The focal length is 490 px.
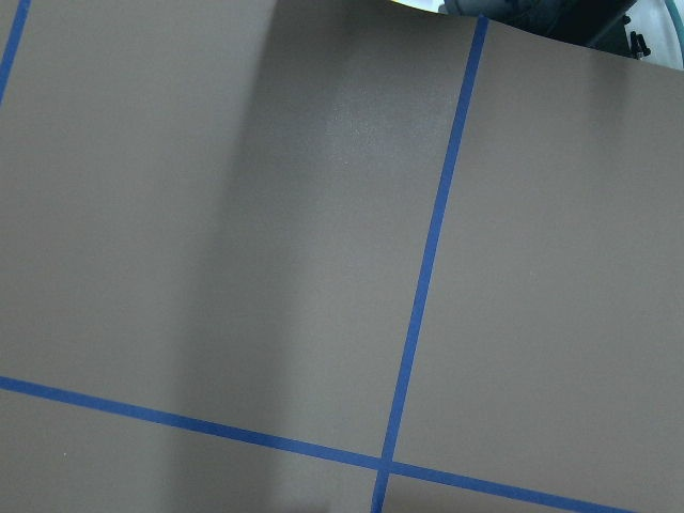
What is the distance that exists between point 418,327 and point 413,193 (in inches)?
4.63

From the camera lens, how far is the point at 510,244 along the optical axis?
43.7cm

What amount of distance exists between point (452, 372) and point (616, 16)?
14.02 inches

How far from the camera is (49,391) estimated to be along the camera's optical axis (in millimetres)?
415

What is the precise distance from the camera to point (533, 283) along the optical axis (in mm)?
435

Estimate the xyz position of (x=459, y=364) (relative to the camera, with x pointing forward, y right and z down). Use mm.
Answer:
(429, 101, 96)

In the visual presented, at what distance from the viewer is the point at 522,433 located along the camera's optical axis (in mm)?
427

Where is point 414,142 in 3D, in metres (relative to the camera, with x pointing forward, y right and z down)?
(0.440, 0.064, -0.100)

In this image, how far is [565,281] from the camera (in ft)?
1.43

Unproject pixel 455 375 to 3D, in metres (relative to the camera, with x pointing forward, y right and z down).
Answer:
(0.428, 0.099, 0.105)

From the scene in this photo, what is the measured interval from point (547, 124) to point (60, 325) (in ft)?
1.52

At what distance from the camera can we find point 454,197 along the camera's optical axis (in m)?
0.44

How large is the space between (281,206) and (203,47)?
0.16 m

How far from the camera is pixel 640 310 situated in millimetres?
437

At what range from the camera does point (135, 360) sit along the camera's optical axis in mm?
419

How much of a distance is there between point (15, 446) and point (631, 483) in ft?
1.73

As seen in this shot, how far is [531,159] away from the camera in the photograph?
0.44 meters

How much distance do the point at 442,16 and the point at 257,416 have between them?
39.2 cm
